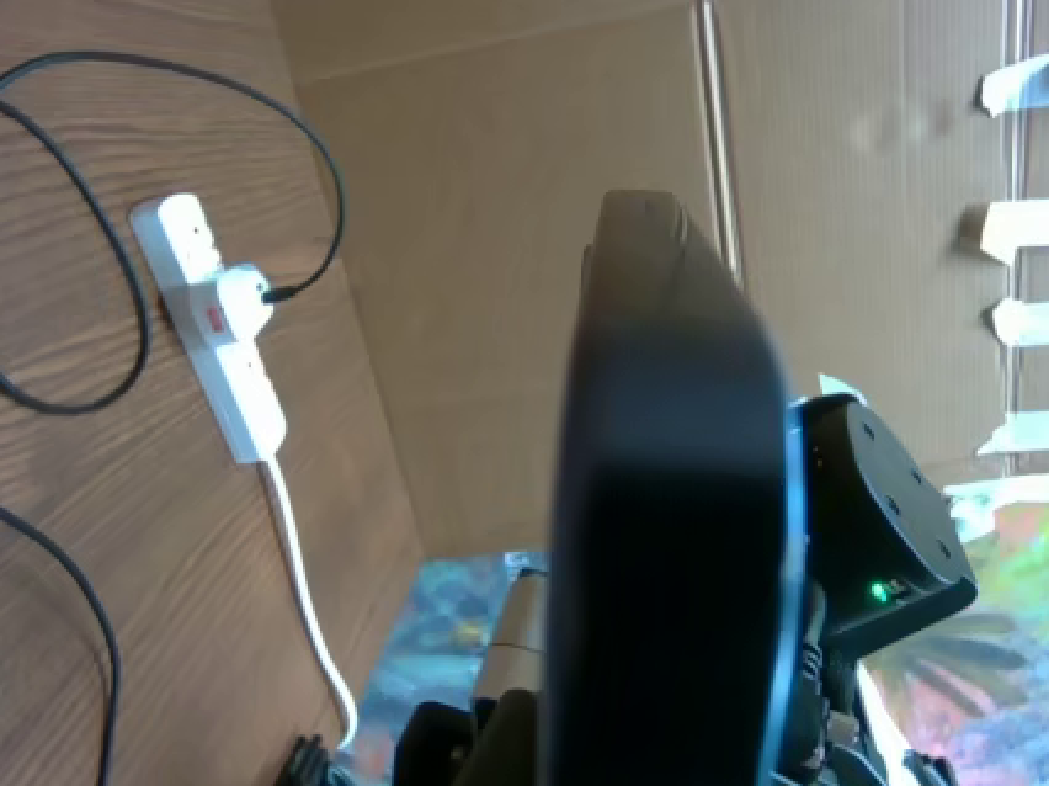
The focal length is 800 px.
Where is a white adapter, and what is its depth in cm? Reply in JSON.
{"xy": [217, 309], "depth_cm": 56.1}
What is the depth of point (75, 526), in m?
0.460
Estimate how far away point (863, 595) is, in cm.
21.5
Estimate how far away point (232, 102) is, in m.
0.715
